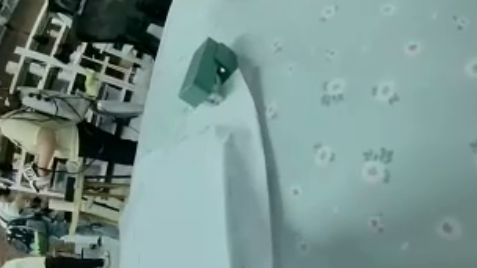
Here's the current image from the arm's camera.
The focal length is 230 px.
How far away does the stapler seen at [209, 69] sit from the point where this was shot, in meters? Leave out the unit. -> 0.172
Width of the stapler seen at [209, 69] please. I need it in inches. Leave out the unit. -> 1.2
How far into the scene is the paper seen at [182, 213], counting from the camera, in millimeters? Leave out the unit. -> 199
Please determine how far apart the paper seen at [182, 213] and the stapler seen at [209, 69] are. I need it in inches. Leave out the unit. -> 4.8
